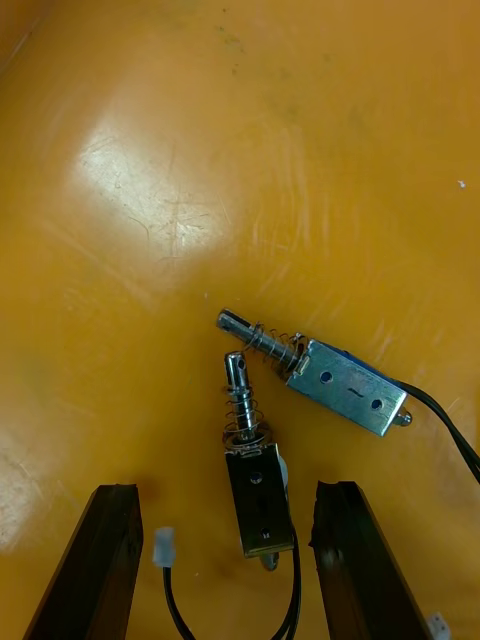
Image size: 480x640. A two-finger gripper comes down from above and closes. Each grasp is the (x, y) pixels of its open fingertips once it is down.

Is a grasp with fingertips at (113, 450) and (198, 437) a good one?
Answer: No

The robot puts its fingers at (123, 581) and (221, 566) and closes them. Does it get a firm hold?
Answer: Yes

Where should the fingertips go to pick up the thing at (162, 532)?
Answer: [[125, 584], [218, 571]]

